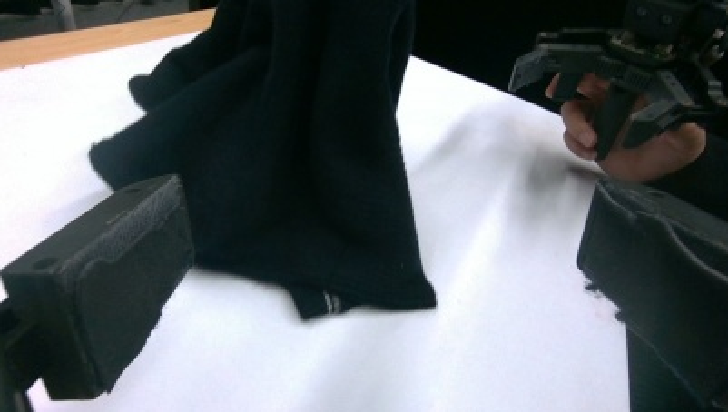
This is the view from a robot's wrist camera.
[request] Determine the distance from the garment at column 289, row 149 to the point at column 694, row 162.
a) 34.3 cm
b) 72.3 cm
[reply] a
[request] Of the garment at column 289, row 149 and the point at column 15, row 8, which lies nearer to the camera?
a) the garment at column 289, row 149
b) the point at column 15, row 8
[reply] a
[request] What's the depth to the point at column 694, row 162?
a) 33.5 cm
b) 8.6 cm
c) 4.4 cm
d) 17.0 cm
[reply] a
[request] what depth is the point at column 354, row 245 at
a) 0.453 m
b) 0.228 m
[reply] b
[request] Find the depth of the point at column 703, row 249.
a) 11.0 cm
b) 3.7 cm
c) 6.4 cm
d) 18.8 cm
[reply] c
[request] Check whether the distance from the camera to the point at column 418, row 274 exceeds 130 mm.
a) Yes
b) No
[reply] a
